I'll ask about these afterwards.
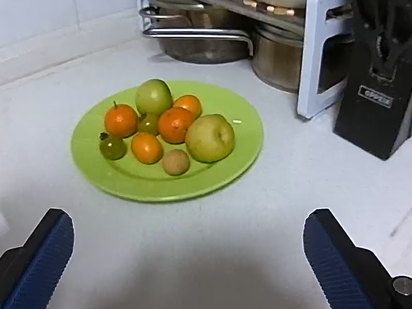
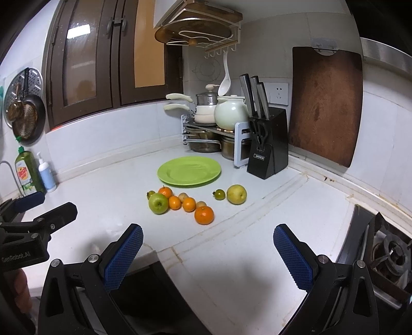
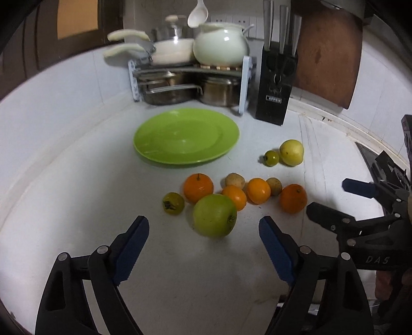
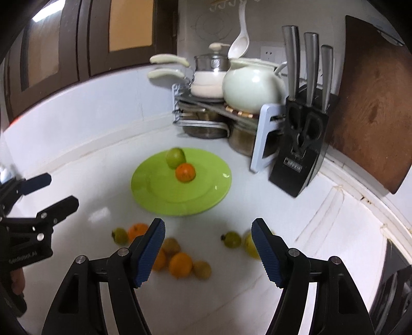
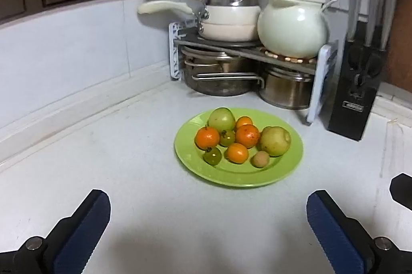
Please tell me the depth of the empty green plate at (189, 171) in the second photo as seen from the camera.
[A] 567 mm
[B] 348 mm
A
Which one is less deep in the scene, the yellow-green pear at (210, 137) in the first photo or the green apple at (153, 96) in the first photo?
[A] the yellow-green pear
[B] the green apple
A
